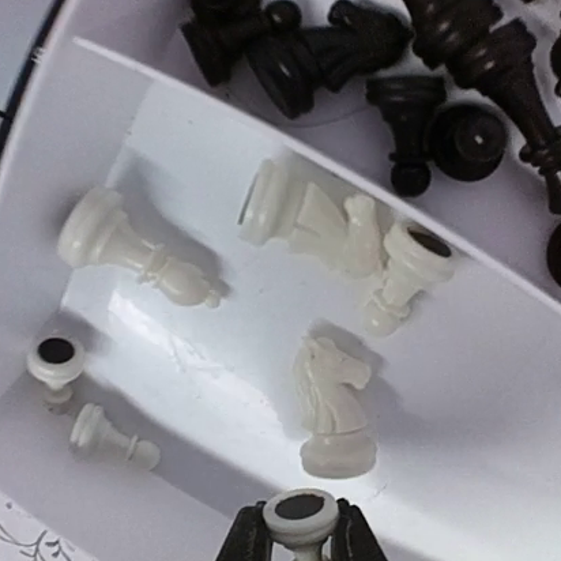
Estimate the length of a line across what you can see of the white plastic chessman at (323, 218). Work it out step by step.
True size ≈ 2.8 cm
Opposite edges: (248, 194), (380, 237)
Size in pixels = √((380 - 248)² + (237 - 194)²) = 139 px
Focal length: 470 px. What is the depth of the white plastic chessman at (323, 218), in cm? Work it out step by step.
Distance = focal length × true size / size in pixels = 470 × 2.8 / 139 = 9.5 cm
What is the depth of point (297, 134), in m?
0.094
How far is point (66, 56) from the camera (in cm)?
6.7
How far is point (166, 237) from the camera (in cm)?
10.5
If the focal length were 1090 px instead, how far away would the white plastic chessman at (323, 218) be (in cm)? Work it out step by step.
Distance = focal length × true size / size in pixels = 1090 × 2.8 / 139 = 22.0 cm
